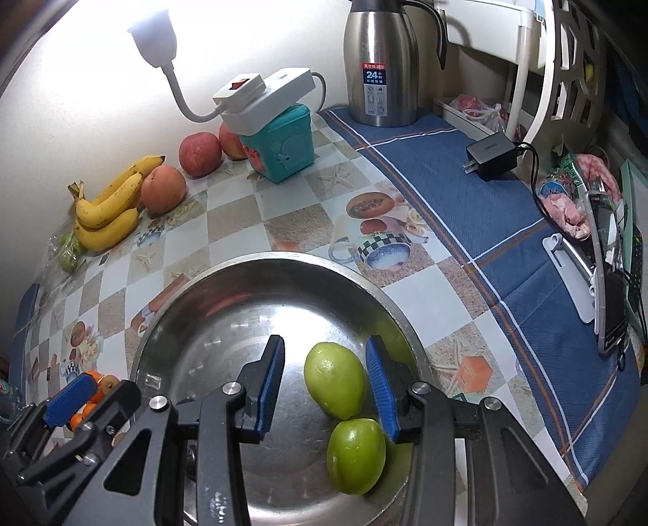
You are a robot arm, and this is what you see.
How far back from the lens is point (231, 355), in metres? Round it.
0.19 m
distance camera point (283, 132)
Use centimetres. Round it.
24 cm
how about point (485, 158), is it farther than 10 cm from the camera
yes
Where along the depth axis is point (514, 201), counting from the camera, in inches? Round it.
9 in
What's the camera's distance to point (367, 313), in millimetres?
173 mm
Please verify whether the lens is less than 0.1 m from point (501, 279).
no
